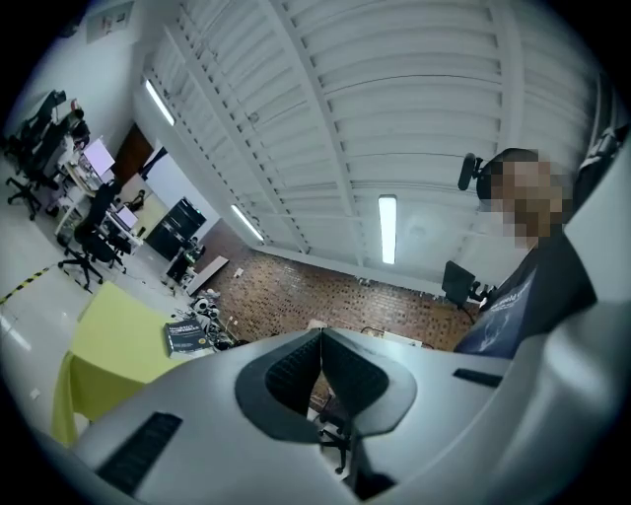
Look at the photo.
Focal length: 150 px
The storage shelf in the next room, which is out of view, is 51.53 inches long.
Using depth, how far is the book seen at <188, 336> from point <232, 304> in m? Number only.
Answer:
3.64
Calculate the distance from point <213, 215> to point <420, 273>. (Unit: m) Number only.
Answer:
10.14
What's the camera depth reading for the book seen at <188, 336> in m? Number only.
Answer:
0.53
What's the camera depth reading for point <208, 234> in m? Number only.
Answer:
7.26
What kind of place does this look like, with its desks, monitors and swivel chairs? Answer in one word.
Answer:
Office
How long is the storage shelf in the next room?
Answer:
The storage shelf in the next room is 51.53 inches long.
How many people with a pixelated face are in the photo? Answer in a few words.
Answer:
Just one person
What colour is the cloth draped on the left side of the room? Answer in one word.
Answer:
Yellow
